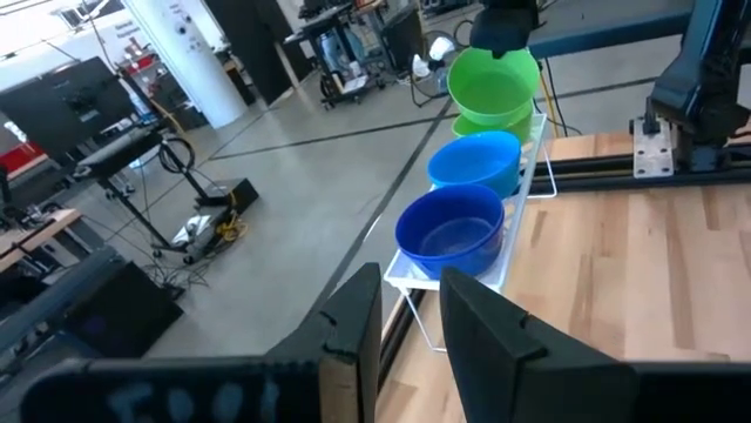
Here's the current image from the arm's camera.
I'm curious how wide the green mini bowl at (491, 82) is. Give it in m. Approximately 0.119 m.
Seen from the camera, which is farther off, the white rack or the green mini bowl at (491, 82)? The green mini bowl.
what is distance between the white rack at (405, 276) and the green mini bowl at (491, 82)
Give it in m. Approximately 0.318 m.
What depth would a depth sensor at the camera report for the blue bowl at (475, 160)? Give it in m. Approximately 0.529 m.
